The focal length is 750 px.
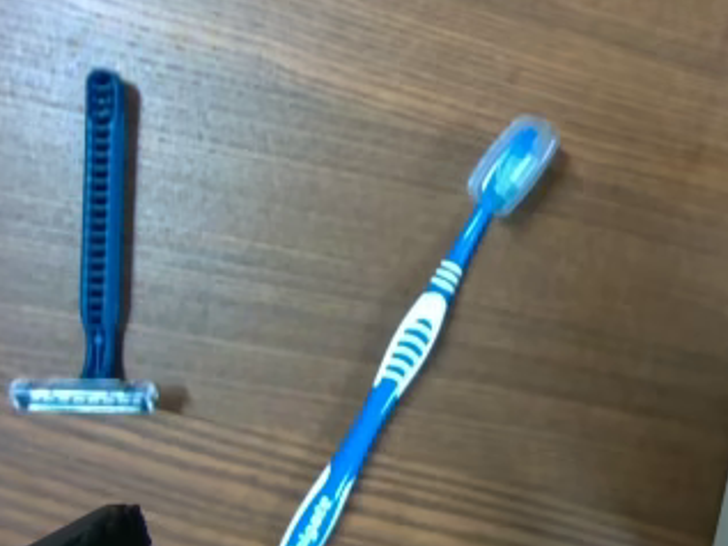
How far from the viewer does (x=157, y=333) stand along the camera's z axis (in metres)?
0.277

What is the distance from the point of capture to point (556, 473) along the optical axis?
26.9cm

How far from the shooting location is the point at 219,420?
0.276 meters

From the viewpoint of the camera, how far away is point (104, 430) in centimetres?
27.8

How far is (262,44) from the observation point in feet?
0.899

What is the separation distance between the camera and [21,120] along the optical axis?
27.9cm

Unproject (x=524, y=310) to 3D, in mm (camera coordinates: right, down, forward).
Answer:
(59, 14, 269)

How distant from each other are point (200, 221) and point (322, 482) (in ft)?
0.329

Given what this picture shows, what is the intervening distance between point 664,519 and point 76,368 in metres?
0.219

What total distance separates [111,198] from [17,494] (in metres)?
0.107

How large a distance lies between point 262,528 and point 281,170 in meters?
0.127

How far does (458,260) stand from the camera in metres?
0.263

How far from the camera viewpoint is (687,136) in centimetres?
26.5

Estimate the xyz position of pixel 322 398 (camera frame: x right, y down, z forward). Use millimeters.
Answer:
(-14, 45, 274)

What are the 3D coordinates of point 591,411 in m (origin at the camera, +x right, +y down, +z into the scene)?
(0.084, 0.052, 0.268)

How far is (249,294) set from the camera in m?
0.275
